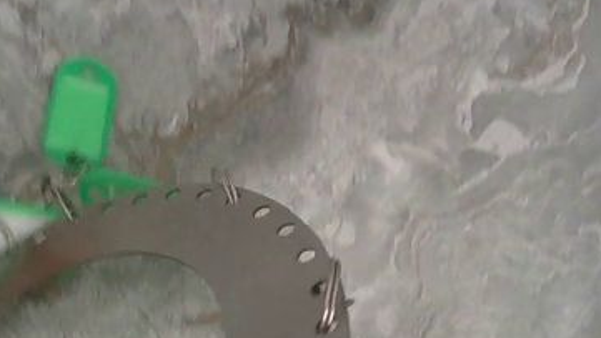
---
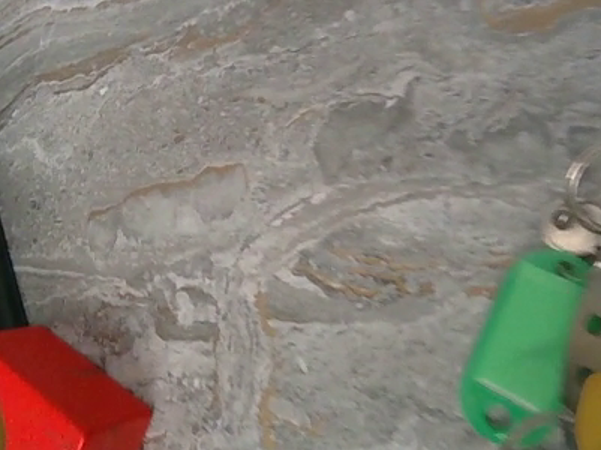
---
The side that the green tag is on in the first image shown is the left.
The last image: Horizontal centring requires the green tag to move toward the left.
